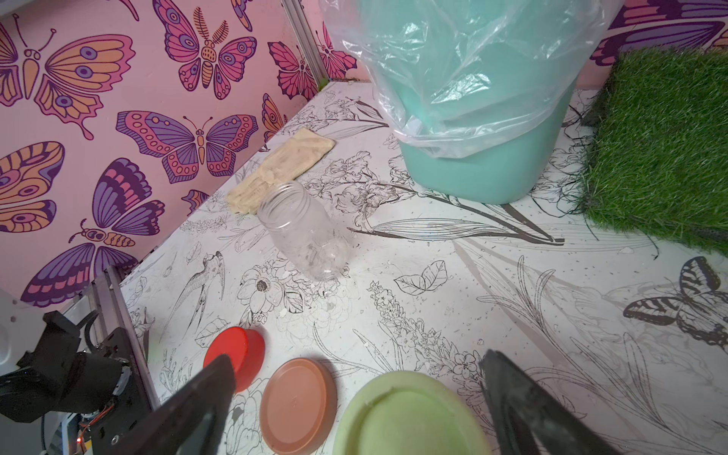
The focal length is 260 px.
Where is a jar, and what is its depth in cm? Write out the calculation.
Position in the image: (307, 237)
Opposite edges: (282, 253), (325, 212)
Size in pixels = √((325 - 282)² + (253 - 212)²) = 59 px
True size ≈ 6.8 cm
Distance = focal length · true size / size in pixels = 260 · 6.8 / 59 = 30.0 cm
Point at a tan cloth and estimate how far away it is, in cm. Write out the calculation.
Position in the image: (304, 149)
Opposite edges: (231, 211), (320, 135)
Size in pixels = √((320 - 231)² + (211 - 135)²) = 117 px
True size ≈ 24.7 cm
Distance = focal length · true size / size in pixels = 260 · 24.7 / 117 = 54.9 cm
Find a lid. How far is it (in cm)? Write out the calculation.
Position in the image: (299, 395)
Opposite edges: (260, 406), (336, 406)
Size in pixels = 336 - 260 = 76 px
True size ≈ 8.4 cm
Distance = focal length · true size / size in pixels = 260 · 8.4 / 76 = 28.7 cm
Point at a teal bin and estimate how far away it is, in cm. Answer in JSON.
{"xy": [494, 176], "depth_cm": 29.6}
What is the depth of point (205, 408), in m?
0.079
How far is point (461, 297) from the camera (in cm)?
29.0
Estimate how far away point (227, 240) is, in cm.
49.5
